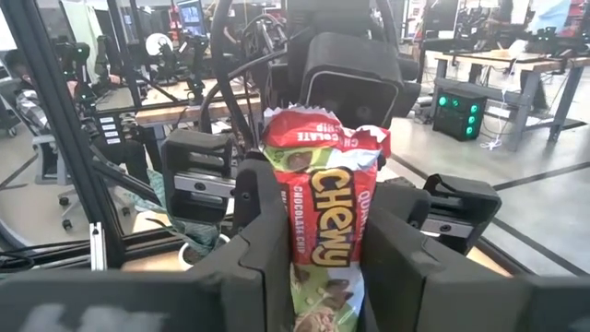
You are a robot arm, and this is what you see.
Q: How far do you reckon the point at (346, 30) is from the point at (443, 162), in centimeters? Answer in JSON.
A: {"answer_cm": 312.4}
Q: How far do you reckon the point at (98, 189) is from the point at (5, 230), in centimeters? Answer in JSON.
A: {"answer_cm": 70.1}
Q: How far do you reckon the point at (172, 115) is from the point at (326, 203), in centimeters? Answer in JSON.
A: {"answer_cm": 185.4}
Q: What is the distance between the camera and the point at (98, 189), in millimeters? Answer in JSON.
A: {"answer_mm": 555}
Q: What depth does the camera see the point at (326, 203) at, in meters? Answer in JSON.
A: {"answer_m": 0.083}
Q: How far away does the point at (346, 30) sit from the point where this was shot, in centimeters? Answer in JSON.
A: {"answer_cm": 20.0}
